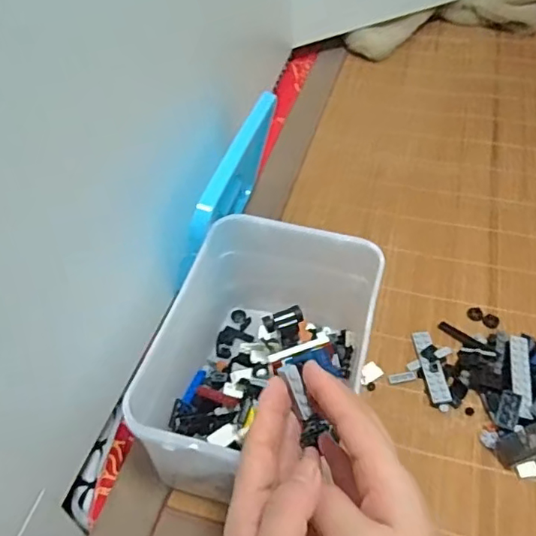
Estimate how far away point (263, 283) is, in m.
0.388
